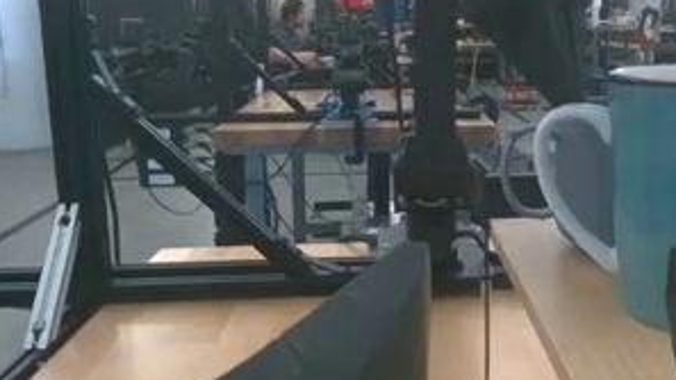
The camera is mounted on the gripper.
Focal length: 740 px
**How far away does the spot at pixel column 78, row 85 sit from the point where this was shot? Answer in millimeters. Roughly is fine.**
Approx. 793 millimeters.

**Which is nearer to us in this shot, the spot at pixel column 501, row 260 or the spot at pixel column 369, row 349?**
The spot at pixel column 369, row 349.

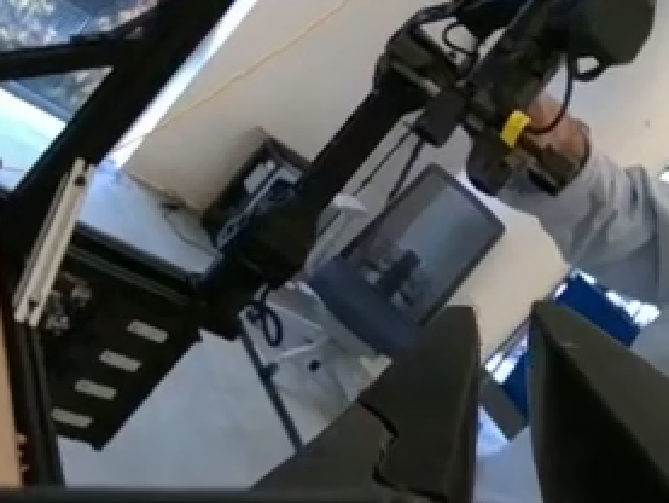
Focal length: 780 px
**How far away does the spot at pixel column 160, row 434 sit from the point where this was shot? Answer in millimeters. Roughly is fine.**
Approx. 2663 millimeters.

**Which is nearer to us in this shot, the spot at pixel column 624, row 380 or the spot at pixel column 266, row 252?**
The spot at pixel column 624, row 380.

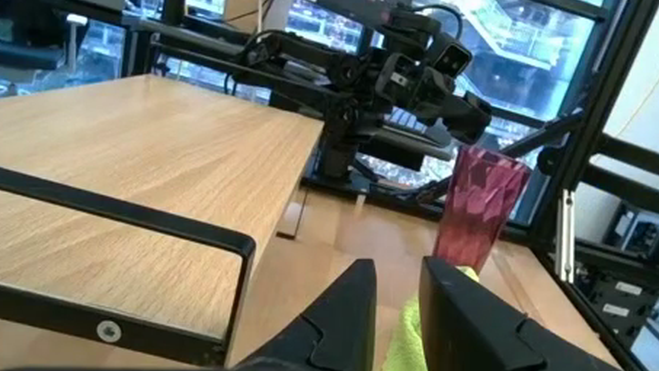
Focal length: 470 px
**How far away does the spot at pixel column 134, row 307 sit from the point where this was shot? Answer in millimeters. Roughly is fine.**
Approx. 147 millimeters.

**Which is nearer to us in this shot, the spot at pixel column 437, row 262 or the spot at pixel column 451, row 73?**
The spot at pixel column 437, row 262.

